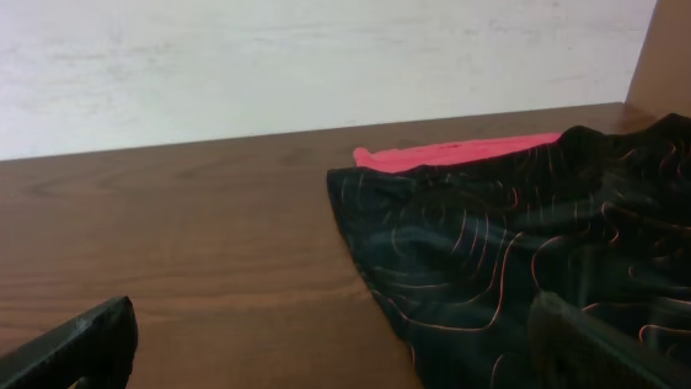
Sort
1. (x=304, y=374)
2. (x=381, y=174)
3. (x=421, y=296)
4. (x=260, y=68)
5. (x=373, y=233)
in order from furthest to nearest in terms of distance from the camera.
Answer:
1. (x=260, y=68)
2. (x=381, y=174)
3. (x=373, y=233)
4. (x=421, y=296)
5. (x=304, y=374)

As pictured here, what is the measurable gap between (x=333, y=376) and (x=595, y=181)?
0.354 metres

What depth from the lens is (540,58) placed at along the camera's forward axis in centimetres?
60.1

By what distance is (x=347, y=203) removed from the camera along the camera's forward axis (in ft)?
1.430

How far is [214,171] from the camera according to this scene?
0.512 meters

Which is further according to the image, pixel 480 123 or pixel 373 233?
pixel 480 123

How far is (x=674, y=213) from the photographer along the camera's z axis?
39.8 cm

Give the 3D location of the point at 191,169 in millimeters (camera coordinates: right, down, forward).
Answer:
(-205, -34, 521)

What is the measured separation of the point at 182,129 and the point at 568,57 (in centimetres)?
59.0

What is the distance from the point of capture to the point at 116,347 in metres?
0.086

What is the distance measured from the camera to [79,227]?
0.419m

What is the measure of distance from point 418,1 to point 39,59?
1.674 feet

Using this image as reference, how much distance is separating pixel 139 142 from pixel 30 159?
0.162 meters

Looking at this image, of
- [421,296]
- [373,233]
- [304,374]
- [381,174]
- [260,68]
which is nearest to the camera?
[304,374]

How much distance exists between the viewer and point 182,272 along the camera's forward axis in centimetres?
35.7

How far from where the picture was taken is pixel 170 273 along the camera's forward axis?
35.6cm

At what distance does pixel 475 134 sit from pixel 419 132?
0.078 m

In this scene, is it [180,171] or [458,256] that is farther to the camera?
[180,171]

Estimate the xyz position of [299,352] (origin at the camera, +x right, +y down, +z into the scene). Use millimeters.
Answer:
(-33, 112, 284)

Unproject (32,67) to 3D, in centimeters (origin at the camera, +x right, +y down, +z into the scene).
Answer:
(-41.7, -17.0, 50.4)

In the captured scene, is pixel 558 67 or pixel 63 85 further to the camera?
pixel 558 67

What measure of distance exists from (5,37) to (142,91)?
17.1 centimetres

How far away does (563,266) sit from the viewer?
339 millimetres
